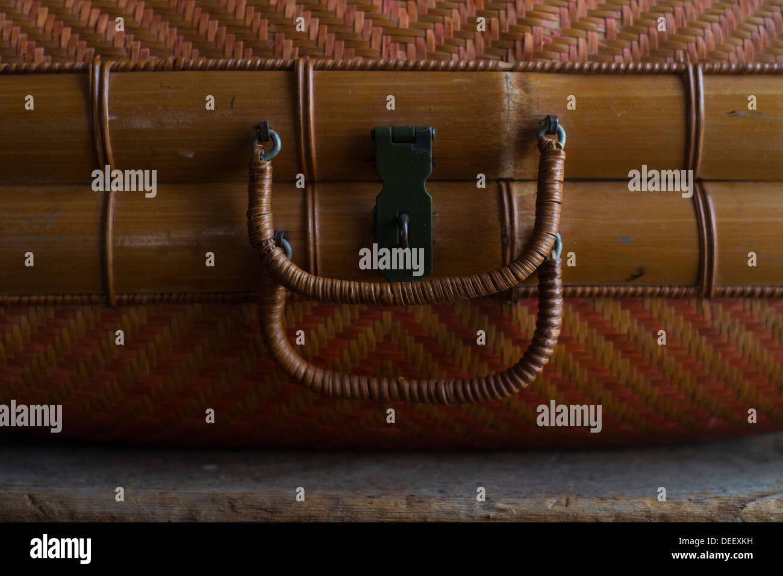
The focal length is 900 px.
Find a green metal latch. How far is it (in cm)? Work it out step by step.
Location: (403, 201)
Endpoints: (403, 126), (405, 281)
Size in the image = √((405 - 403)² + (281 - 126)²) = 155 px
Real size ≈ 6.4 cm
Distance = focal length × real size / size in the image = 900 × 6.4 / 155 = 37.2 cm
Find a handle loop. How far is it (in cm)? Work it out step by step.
Location: (407, 288)
Endpoints: (261, 255), (555, 234)
Size in the image = √((555 - 261)² + (255 - 234)²) = 295 px
Real size ≈ 11.5 cm
Distance = focal length × real size / size in the image = 900 × 11.5 / 295 = 35.1 cm
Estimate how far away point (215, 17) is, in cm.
38.0
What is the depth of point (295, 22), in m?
0.380
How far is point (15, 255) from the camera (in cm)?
37.8
